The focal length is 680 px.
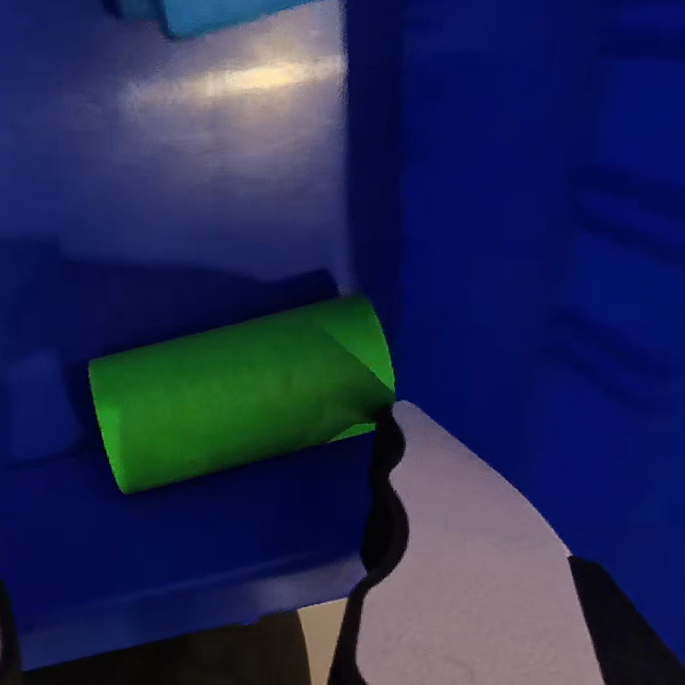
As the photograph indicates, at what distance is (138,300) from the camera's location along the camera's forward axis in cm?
15.0

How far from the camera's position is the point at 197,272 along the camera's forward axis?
6.02 inches

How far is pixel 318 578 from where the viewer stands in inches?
5.48

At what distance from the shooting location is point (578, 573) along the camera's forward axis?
0.303 feet

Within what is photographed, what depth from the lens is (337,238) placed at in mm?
162

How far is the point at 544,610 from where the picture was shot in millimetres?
85

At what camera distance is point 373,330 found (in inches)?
5.89

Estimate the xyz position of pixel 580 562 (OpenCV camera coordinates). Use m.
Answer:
(0.029, 0.029, 0.094)

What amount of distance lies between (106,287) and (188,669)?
11.4 cm

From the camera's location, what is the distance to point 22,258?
0.450 ft

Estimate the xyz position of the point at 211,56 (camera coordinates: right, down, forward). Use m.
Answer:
(-0.027, -0.054, 0.137)
